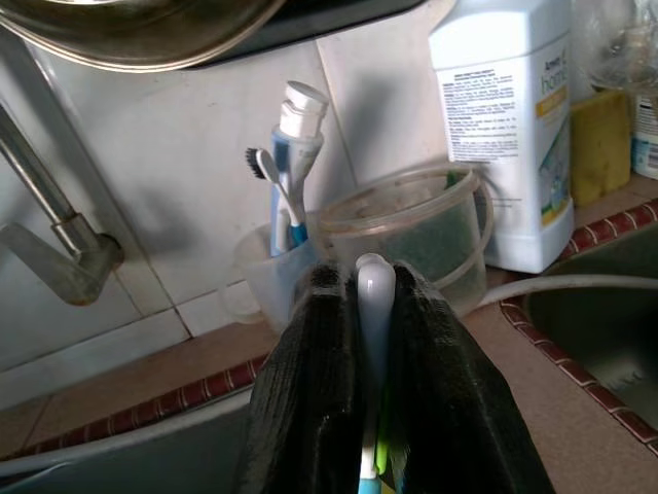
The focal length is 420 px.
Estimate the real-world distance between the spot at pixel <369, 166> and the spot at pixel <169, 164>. Approx. 16.6cm.
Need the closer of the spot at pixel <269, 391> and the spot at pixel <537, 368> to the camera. The spot at pixel <269, 391>.
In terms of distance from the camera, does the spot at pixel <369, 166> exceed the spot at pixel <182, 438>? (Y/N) Y.
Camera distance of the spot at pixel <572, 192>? Approx. 38.5cm.
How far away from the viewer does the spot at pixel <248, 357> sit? Approx. 33.7cm.
